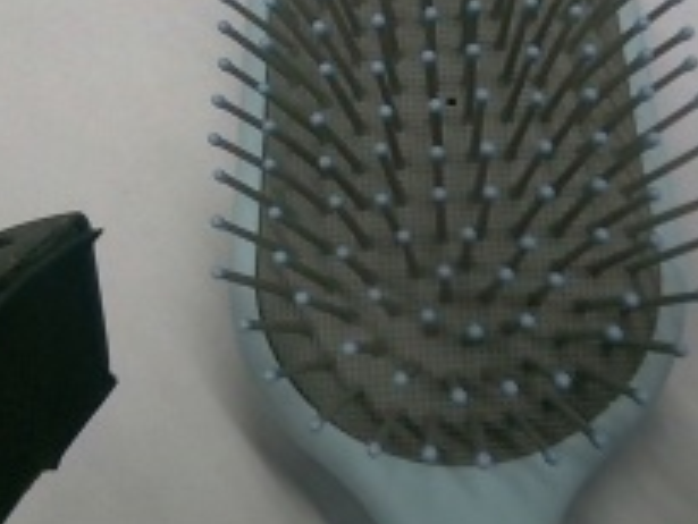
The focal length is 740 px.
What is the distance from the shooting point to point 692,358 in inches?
4.84

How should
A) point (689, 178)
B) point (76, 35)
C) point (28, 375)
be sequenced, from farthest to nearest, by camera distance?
point (76, 35) > point (689, 178) > point (28, 375)

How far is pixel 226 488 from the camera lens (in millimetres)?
126

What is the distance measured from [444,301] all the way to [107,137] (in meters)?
0.08

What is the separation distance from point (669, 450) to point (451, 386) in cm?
4.3

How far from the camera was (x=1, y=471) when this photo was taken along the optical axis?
72 mm

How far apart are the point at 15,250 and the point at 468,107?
0.219 ft

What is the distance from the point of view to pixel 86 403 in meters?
0.09

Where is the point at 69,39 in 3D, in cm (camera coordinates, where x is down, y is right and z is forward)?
(-4.7, -5.8, 15.6)

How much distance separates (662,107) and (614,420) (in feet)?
0.22

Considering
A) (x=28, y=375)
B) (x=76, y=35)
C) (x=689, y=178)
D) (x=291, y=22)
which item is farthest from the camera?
(x=76, y=35)

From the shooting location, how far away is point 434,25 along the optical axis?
100 mm

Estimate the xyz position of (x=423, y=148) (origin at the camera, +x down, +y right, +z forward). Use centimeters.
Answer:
(-1.7, 1.1, 11.1)

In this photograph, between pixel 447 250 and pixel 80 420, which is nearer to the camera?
pixel 80 420

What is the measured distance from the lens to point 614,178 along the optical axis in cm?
10.3

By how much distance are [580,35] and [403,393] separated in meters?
0.06

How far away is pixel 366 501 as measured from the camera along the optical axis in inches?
4.14

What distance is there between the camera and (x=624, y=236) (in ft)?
0.35

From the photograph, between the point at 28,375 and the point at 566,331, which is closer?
the point at 28,375

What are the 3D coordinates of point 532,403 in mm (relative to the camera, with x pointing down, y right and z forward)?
(20, 26, 103)

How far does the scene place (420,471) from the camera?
0.334ft

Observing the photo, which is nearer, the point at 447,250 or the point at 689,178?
the point at 447,250

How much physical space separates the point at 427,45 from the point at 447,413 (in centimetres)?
5.1
